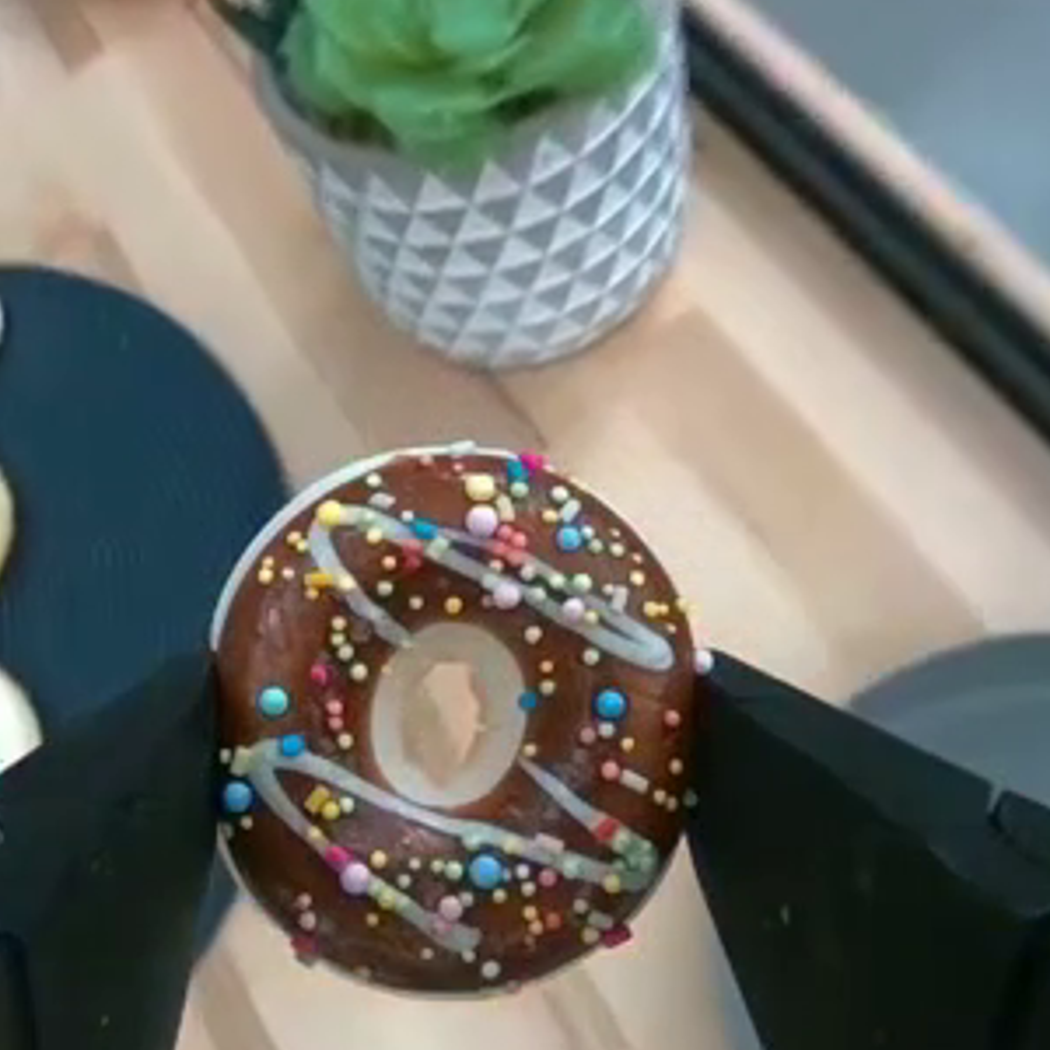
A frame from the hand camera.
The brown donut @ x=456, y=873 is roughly 4.0 centimeters across.
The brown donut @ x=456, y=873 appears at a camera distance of 9.5 centimeters.
